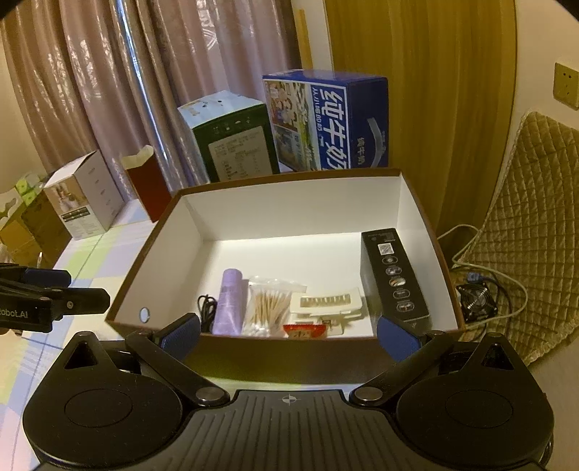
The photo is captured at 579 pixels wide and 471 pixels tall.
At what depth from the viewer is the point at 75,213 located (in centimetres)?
52.6

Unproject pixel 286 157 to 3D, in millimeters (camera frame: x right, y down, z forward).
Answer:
(-5, -223, 618)

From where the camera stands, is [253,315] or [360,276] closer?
[253,315]

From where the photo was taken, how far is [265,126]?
1.360 feet

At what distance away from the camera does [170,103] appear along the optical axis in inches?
45.87

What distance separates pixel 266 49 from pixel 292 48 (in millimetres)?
129

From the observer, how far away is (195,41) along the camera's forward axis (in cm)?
96.5

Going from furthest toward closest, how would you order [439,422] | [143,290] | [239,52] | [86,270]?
[239,52], [86,270], [143,290], [439,422]

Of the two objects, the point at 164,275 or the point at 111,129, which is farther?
the point at 111,129

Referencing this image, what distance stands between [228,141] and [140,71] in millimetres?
1155

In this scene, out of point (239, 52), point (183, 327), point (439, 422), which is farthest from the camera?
point (239, 52)

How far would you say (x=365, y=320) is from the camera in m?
0.33

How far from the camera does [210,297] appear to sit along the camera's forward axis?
37.3 centimetres

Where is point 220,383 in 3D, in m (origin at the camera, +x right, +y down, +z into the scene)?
(-0.083, 0.162, 0.297)

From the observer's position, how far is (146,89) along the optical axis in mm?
1081

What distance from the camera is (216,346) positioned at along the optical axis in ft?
0.72

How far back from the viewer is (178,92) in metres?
1.14

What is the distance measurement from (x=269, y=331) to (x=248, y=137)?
303 millimetres

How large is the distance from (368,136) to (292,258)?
231mm

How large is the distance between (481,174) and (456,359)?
78.9 cm

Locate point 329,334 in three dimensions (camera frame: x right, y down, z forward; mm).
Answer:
(50, 101, 316)

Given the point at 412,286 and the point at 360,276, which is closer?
the point at 412,286

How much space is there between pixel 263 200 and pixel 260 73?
1108mm
